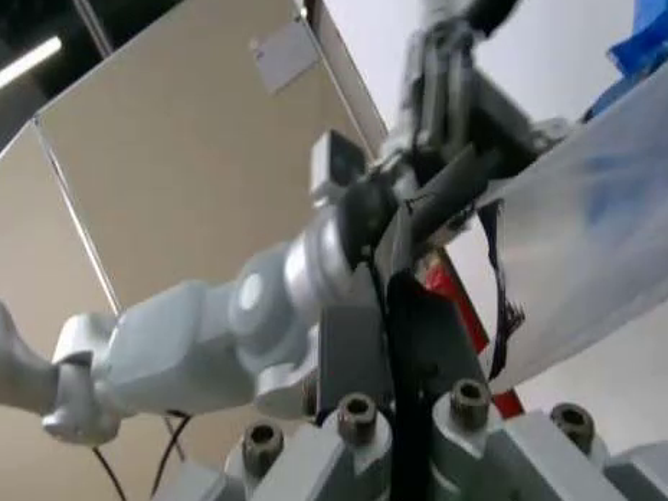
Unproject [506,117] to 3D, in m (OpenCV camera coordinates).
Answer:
(0.086, -0.050, 0.238)

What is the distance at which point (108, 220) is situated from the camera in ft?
7.079

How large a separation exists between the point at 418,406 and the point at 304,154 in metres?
2.092

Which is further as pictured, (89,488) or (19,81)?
(19,81)

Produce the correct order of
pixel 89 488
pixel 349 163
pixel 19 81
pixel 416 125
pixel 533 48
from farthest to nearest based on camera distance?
pixel 19 81
pixel 89 488
pixel 533 48
pixel 349 163
pixel 416 125

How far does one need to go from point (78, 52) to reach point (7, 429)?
2852 mm

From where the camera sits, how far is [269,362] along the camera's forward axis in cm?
34.7

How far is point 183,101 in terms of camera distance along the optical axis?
2202mm

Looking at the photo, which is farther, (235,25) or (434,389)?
(235,25)

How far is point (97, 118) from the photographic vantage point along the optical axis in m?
2.191

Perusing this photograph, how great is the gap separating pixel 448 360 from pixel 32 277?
8.271ft

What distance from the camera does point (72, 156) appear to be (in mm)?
2177

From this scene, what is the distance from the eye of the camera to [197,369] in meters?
0.376

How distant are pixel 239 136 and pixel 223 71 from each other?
24.5 cm

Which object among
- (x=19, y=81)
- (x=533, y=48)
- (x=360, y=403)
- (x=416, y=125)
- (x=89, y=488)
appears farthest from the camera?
(x=19, y=81)

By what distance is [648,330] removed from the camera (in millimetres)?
554

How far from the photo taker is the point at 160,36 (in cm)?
221.4

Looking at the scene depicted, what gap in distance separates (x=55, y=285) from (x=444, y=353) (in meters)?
2.454

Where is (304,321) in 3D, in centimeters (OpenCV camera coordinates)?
(-2.1, 3.8, 33.2)

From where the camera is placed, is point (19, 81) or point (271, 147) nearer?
point (271, 147)

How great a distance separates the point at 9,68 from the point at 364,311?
4.686 metres

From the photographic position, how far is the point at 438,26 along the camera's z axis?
22.4 cm

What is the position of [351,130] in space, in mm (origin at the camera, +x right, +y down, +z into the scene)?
(81, -417, 2206)
